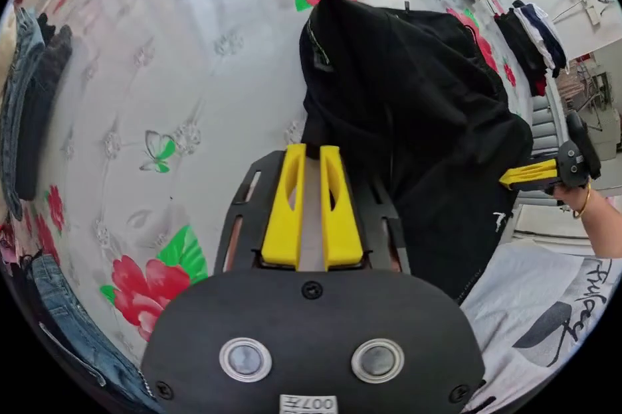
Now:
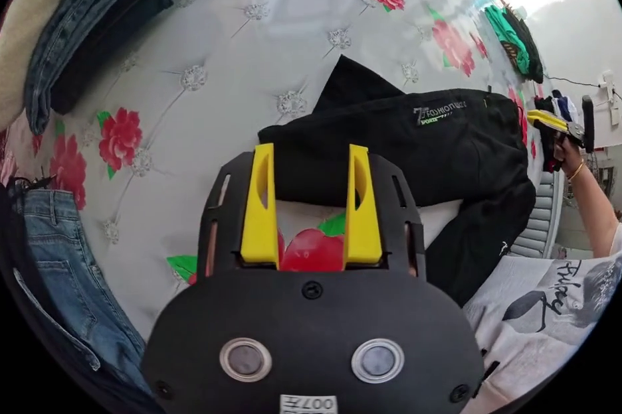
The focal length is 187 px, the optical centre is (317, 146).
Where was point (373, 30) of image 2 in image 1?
[182, 24]
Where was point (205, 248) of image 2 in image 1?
on the gripper
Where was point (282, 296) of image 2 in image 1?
on the gripper
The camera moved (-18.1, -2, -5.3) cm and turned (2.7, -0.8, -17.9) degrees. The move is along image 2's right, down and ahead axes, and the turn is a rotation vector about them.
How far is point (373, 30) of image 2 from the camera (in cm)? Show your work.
Match in image 1: (182, 24)
Lens distortion: too large to triangulate
Depth by eye ≈ 21.8 cm
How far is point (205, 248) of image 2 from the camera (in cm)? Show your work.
Match in image 1: it moves with the camera, so can't triangulate
Depth by eye ≈ 6.0 cm
